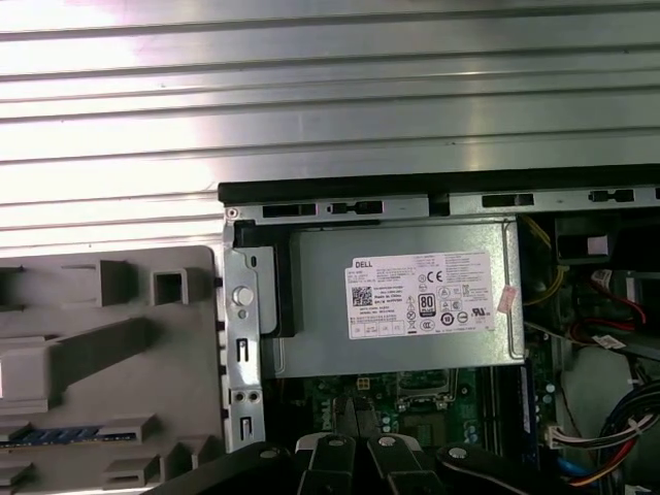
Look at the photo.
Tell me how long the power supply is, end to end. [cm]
12.1
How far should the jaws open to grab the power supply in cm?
8.3
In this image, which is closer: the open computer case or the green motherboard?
open computer case
